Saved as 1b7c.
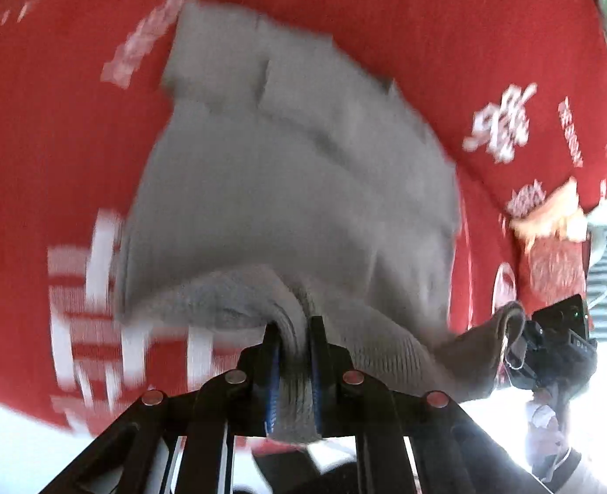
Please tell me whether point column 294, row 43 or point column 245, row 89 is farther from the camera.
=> point column 294, row 43
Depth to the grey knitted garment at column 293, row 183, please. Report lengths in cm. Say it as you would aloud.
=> twenty-three centimetres
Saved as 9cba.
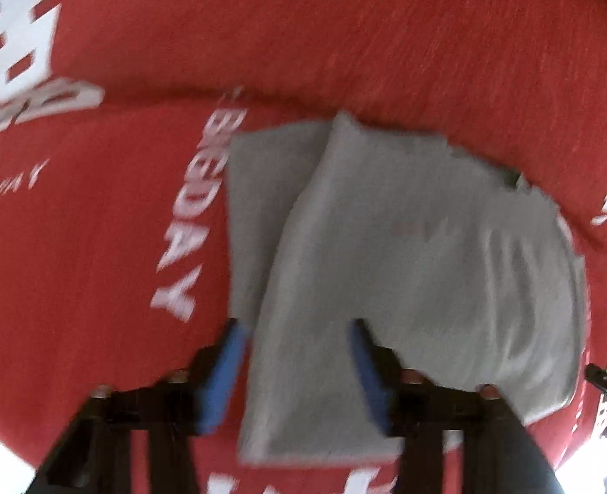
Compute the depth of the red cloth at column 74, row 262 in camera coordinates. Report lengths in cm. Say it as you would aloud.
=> twenty-three centimetres
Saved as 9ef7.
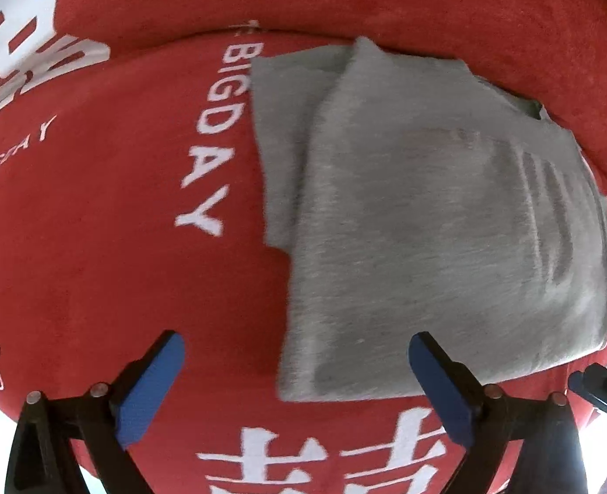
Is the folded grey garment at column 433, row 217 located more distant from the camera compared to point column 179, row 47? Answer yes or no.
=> no
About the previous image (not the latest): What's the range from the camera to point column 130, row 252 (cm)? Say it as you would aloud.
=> twenty-four centimetres
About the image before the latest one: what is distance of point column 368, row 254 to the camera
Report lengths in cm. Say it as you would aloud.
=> twenty-two centimetres
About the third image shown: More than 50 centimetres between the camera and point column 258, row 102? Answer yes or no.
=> no
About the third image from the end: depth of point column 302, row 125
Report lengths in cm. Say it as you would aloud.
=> twenty-five centimetres
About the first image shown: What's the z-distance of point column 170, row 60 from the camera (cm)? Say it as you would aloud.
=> twenty centimetres
